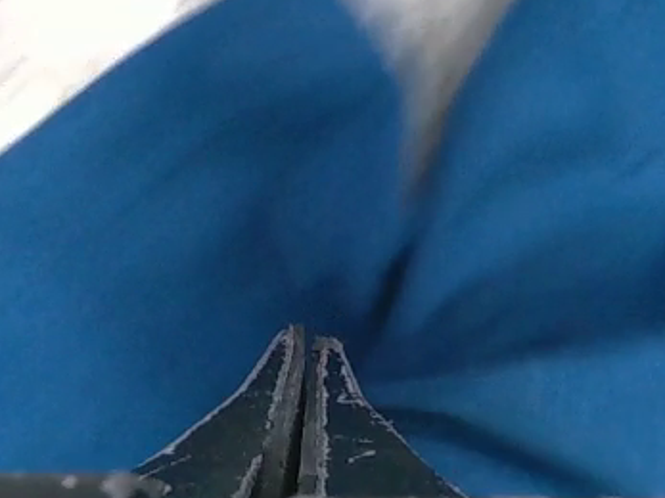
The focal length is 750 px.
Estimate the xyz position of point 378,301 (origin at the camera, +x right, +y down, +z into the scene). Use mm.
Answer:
(11, 12, 174)

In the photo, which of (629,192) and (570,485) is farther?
(629,192)

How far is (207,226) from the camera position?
0.547 feet

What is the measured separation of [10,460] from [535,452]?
11.6 centimetres

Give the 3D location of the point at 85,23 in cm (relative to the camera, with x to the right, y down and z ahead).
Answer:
(-5.1, -4.6, 15.5)

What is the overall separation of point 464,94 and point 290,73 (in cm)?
4.0

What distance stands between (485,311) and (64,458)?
10.2 cm

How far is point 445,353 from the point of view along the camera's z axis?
0.566 feet

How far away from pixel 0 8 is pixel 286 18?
5.8cm

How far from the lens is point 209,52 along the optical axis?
160mm

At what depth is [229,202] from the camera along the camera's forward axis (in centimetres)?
16.7

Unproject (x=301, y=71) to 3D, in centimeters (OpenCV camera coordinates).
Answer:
(-0.7, -3.9, 16.5)

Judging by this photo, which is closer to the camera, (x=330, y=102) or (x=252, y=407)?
(x=252, y=407)

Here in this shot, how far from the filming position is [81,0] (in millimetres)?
154

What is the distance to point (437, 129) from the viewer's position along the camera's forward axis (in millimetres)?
177

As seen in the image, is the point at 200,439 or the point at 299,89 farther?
the point at 299,89

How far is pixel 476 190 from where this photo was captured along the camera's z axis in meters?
0.17

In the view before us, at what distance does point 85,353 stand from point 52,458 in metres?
0.03

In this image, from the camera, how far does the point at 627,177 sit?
184 millimetres

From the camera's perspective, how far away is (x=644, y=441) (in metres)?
0.16

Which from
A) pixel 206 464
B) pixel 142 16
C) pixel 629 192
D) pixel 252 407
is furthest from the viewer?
pixel 629 192

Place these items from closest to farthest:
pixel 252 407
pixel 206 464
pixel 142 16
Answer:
pixel 206 464, pixel 252 407, pixel 142 16
